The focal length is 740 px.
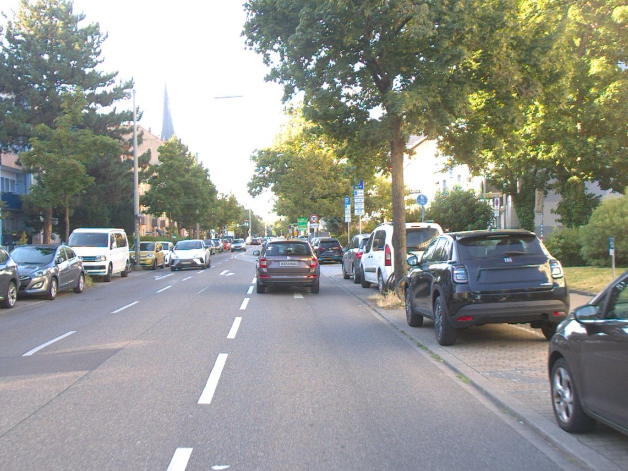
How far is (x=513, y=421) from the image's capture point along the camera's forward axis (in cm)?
638

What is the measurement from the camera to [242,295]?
63.2 feet

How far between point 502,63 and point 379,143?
329 centimetres

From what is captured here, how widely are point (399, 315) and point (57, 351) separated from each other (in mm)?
6814

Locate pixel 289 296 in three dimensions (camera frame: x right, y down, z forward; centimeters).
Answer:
(-63, 150, 1889)

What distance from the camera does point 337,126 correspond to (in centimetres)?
1818

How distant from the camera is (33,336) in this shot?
39.8 ft

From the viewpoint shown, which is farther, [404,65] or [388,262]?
[388,262]

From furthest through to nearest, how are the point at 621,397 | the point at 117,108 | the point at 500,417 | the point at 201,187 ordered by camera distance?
the point at 201,187, the point at 117,108, the point at 500,417, the point at 621,397

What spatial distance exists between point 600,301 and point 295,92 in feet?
50.7

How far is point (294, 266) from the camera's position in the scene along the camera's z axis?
752 inches

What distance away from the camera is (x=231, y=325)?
12.8m

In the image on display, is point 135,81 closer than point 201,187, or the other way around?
point 135,81

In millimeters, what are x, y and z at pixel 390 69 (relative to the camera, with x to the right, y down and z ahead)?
(1666, -3451, 16224)

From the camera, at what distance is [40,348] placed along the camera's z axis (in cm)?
1064

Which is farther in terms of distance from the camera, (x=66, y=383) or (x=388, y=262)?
(x=388, y=262)

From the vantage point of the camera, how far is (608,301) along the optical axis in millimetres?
5469

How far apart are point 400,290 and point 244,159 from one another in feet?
169

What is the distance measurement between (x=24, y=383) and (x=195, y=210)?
56.9 metres

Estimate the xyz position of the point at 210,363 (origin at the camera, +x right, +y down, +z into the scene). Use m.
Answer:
(-1.24, 1.47, 8.90)

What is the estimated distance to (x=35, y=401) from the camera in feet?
22.4

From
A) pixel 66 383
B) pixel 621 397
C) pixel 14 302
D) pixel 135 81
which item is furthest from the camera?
pixel 135 81

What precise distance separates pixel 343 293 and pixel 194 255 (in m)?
18.8
